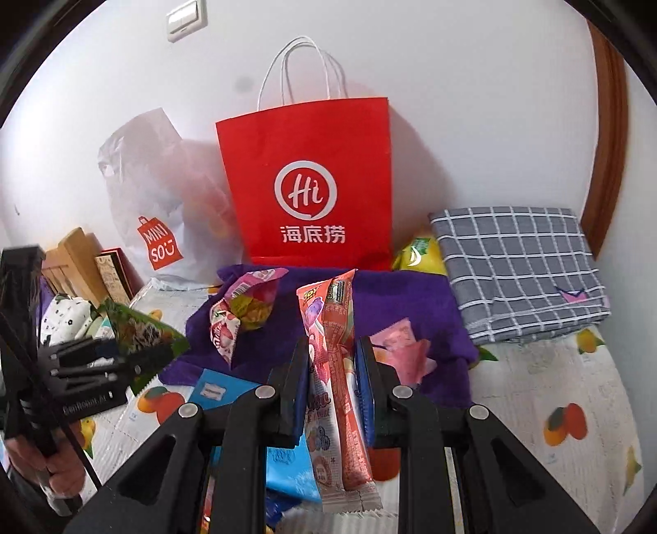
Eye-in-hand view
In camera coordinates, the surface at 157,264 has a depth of 38.0 cm.
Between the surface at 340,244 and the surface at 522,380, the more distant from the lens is the surface at 340,244.
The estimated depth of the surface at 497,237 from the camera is 34.8 cm.
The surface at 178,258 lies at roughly 36.7 cm from the camera.
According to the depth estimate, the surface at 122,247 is 59.6 cm from the camera.
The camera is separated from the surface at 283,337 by 32.1 cm.
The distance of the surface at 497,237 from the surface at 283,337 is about 36.4 cm.
